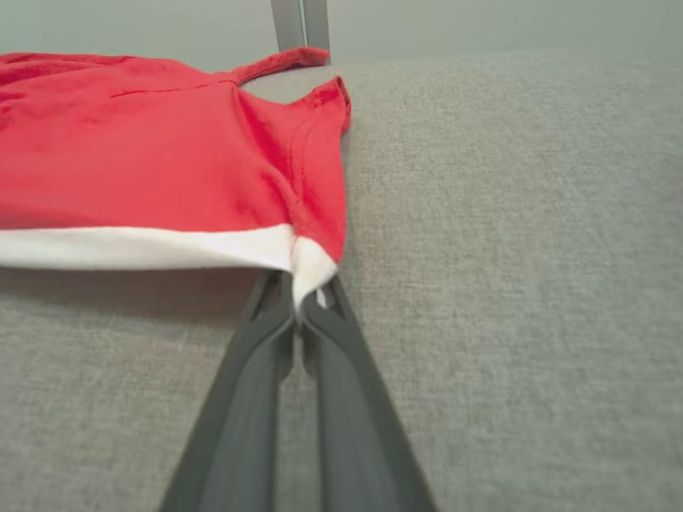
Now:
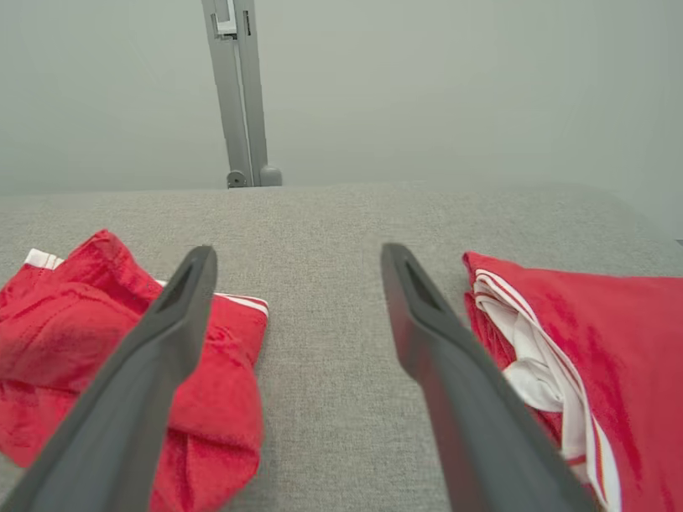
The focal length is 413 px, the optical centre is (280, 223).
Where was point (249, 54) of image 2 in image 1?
out of view
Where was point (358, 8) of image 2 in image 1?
out of view
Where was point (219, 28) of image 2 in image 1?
out of view
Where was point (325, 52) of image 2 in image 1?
out of view
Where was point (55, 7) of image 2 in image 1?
out of view
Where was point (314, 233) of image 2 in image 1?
[410, 103]
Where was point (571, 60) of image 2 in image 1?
out of view
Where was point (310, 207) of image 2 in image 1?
[399, 72]
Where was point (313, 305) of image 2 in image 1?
[419, 210]
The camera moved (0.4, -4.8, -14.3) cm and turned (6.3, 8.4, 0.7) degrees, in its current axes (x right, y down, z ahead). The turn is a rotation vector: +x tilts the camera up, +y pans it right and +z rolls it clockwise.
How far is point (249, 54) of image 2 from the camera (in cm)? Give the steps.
Match in image 1: out of view, so can't triangulate
Depth by eye: about 61.1 cm
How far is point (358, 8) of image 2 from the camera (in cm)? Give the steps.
Match in image 1: out of view, so can't triangulate
Depth by eye: about 56.3 cm
